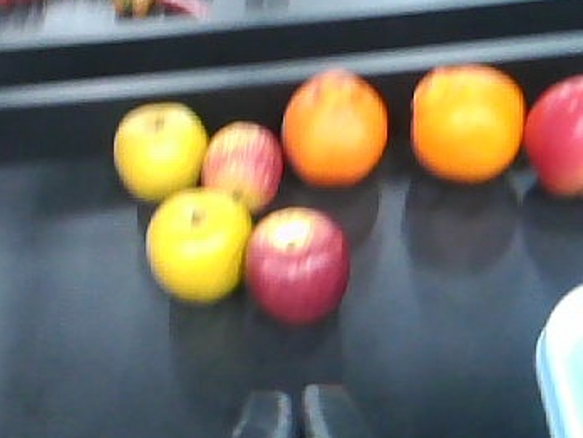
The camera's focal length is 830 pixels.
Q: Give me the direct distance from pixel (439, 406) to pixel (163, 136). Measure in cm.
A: 32.0 centimetres
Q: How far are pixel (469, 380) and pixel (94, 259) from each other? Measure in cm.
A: 32.1 centimetres
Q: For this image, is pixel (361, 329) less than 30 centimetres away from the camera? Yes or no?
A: no
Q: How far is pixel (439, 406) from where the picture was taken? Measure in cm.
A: 55.3 centimetres
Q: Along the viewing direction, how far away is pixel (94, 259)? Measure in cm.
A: 69.1 centimetres
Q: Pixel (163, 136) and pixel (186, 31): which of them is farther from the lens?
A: pixel (186, 31)
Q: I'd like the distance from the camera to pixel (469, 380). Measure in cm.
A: 56.8 centimetres
